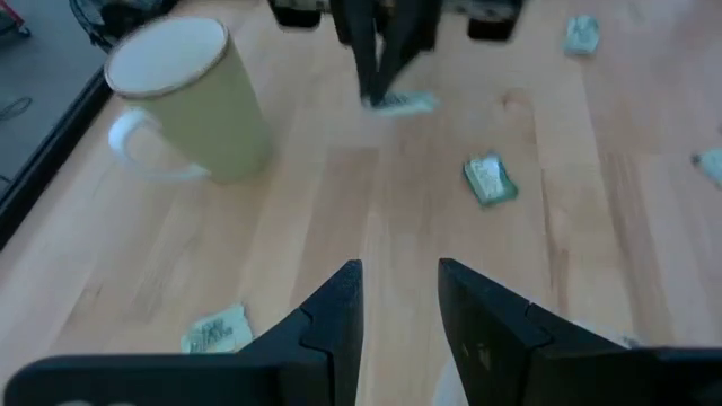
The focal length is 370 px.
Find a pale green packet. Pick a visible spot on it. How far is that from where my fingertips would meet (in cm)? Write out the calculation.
Where the fingertips would meet: at (397, 270), depth ≈ 11.0 cm
Pale green packet: at (494, 190), depth ≈ 29.4 cm
Forward = object depth − fingertip depth = 29.4 − 11.0 = 18.4 cm
Right of the fingertips ≈ 9.5 cm
Down from the fingertips ≈ -3.3 cm
Straight-line distance = √(forward² + right² + down²) = √(18.4² + 9.5² + (-3.3)²) = 21.0 cm
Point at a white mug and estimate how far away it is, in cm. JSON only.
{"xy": [176, 74], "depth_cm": 25.5}
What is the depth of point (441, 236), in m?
0.288
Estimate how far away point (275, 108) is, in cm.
39.5
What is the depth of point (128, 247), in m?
0.329
